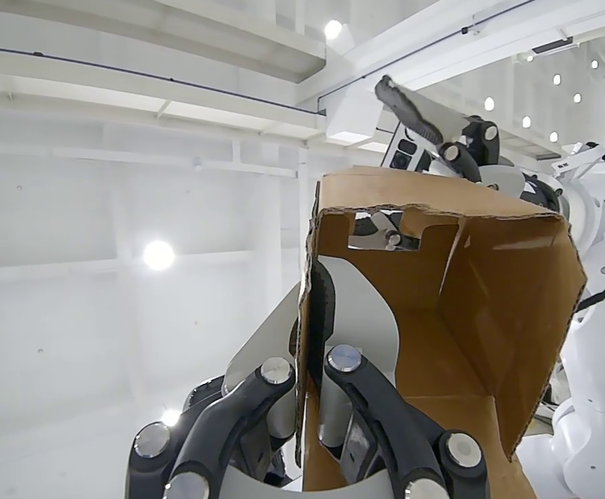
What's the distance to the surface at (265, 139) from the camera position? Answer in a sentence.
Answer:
Seen from the camera, the surface at (265, 139) lies at a depth of 5.21 metres.
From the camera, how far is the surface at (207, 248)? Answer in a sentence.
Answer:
From where the picture was taken, the surface at (207, 248) is about 4.95 metres away.
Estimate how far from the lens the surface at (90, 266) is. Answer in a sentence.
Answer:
From the viewpoint of this photo, the surface at (90, 266) is 4.19 metres away.
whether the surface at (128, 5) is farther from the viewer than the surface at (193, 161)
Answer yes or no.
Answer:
no
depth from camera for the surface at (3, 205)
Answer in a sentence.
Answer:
The camera is separated from the surface at (3, 205) by 3.73 metres.
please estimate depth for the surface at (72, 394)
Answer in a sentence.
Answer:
The depth at the surface at (72, 394) is 4.14 metres.
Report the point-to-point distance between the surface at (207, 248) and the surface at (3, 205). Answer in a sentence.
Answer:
distance from the surface at (207, 248) to the surface at (3, 205) is roughly 2.31 metres
